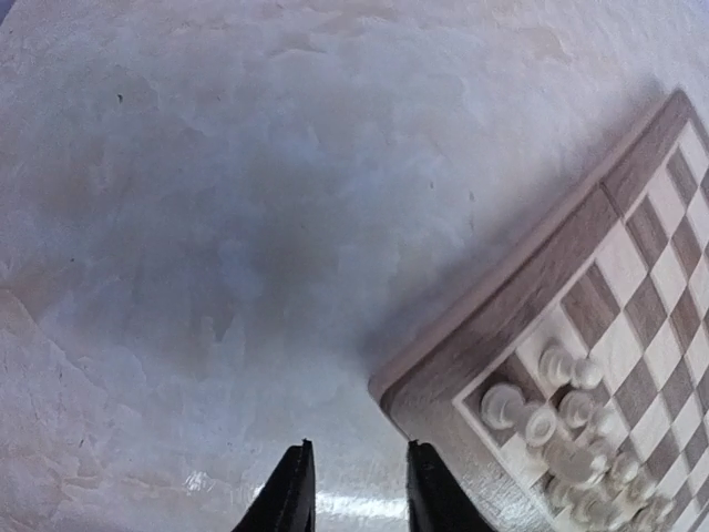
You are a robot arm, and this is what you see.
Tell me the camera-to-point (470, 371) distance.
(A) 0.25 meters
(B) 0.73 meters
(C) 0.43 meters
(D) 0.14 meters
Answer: (D) 0.14 meters
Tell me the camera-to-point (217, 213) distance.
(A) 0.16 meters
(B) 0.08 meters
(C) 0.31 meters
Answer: (A) 0.16 meters
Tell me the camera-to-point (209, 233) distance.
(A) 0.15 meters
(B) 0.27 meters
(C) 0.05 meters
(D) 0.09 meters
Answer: (A) 0.15 meters
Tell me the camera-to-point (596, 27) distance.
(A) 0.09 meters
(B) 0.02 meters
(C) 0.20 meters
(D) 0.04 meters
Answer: (C) 0.20 meters
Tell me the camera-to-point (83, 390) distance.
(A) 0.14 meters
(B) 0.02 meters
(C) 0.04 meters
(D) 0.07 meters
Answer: (A) 0.14 meters
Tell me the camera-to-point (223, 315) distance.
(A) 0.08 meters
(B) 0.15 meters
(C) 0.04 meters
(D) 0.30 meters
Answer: (B) 0.15 meters
